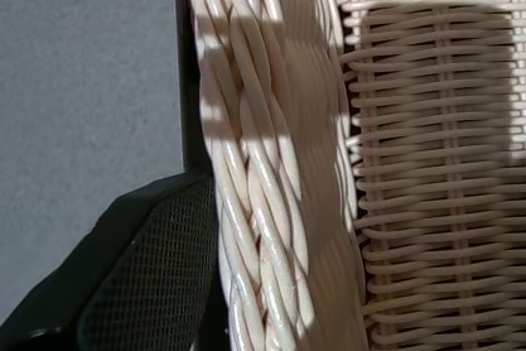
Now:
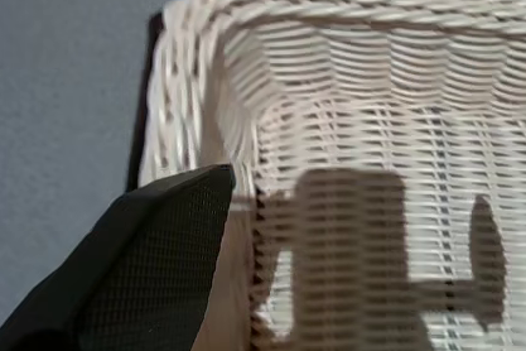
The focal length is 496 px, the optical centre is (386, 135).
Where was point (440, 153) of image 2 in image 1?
out of view
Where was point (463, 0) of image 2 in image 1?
out of view
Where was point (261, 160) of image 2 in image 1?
out of view
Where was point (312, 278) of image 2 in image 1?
[423, 121]
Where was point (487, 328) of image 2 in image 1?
out of view
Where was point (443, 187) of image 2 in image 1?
out of view
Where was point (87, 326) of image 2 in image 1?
on the gripper
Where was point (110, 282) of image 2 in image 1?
on the gripper
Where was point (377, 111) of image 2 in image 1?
out of view
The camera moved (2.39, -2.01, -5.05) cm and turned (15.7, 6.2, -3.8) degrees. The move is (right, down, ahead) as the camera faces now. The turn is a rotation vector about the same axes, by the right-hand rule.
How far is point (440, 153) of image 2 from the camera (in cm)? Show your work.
In image 1: out of view, so can't triangulate
Depth ≈ 22.1 cm
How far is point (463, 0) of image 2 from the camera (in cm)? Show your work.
In image 1: out of view, so can't triangulate
Depth ≈ 18.8 cm
